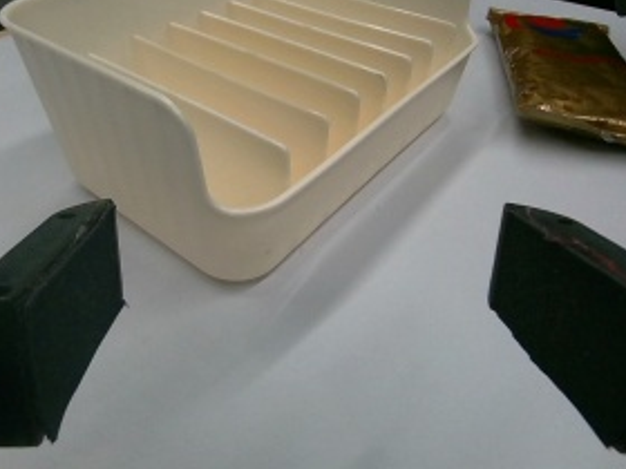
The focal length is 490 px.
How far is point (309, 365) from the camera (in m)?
0.185
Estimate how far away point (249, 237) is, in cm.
18.9
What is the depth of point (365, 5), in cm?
32.9
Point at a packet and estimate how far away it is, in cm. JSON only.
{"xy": [580, 79], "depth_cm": 31.4}
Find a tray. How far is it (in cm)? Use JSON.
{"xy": [121, 123], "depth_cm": 18.5}
